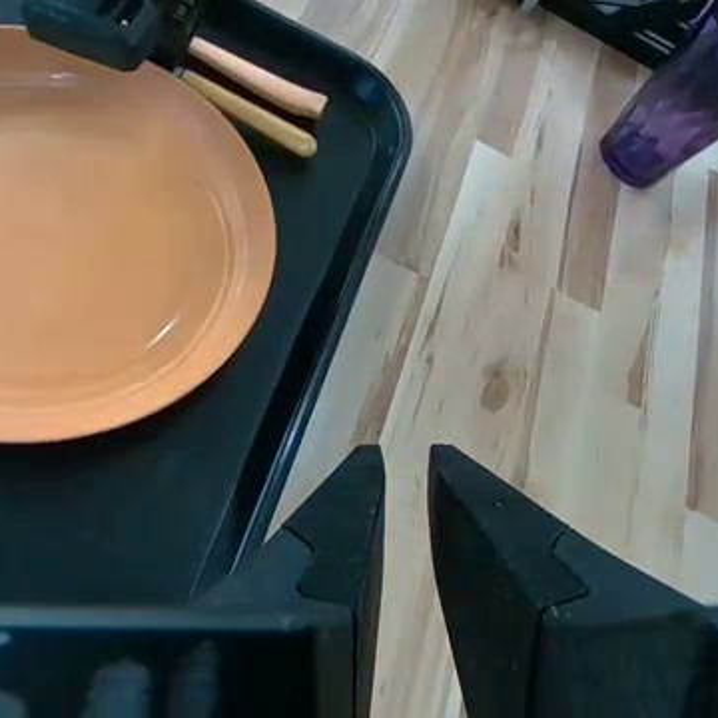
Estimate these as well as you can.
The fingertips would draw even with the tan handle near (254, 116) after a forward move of 36.8 cm.
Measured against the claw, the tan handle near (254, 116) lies left.
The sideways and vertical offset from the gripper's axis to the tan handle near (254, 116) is 7.8 cm left and 6.4 cm up.
